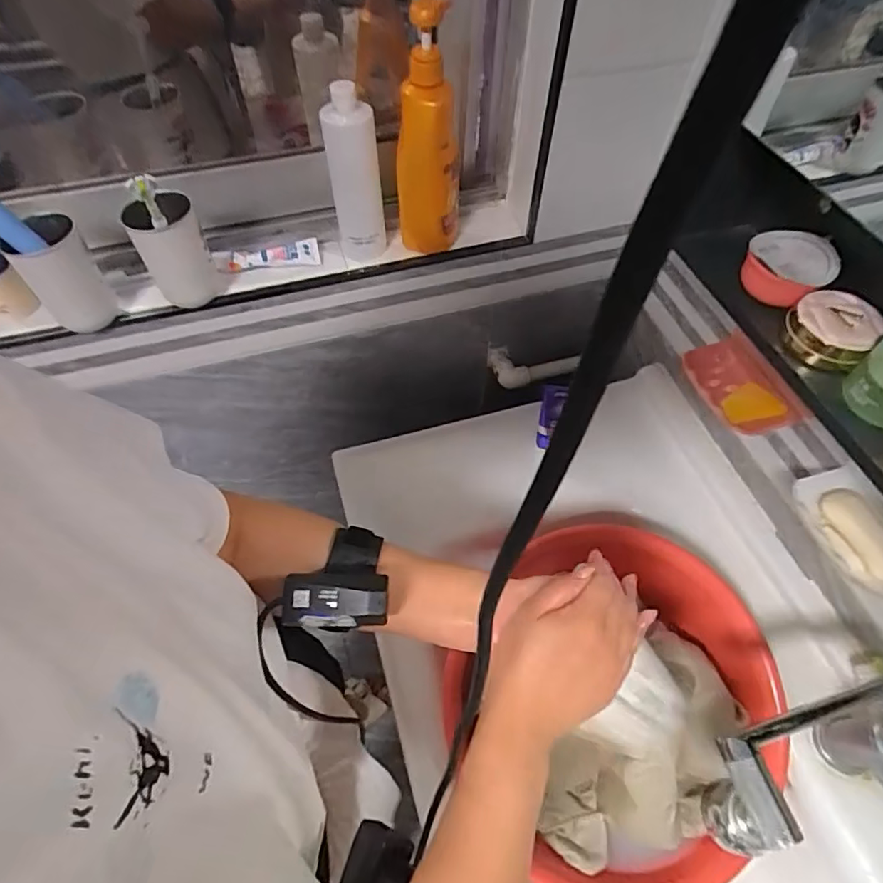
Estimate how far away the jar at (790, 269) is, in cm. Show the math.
Endpoints: (740, 270), (840, 270)
Real span ~ 9.7 cm
Span in pixels = 840 - 740 = 100 px
Focal length ~ 550 px
Depth = focal length * real span / span in pixels = 550 * 9.7 / 100 = 53.4 cm
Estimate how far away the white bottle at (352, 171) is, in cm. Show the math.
Endpoints: (339, 79), (370, 262)
Real span ~ 23.8 cm
Span in pixels = sqrt((370 - 339)**2 + (262 - 79)**2) = 186 px
Depth = focal length * real span / span in pixels = 550 * 23.8 / 186 = 70.4 cm
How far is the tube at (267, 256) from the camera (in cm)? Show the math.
Endpoints: (213, 259), (320, 250)
Real span ~ 14.8 cm
Span in pixels = sqrt((320 - 213)**2 + (259 - 250)**2) = 107 px
Depth = focal length * real span / span in pixels = 550 * 14.8 / 107 = 76.1 cm
